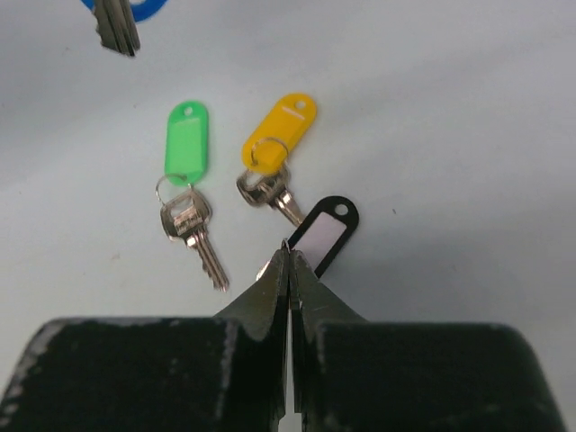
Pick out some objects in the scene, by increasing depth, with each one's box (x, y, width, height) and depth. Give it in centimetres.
black key tag: [288, 196, 71, 82]; 16.2 cm
silver key: [237, 165, 68, 62]; 16.9 cm
yellow key tag: [241, 94, 76, 82]; 17.0 cm
silver key: [160, 187, 69, 104]; 17.3 cm
green key tag: [165, 101, 43, 85]; 17.9 cm

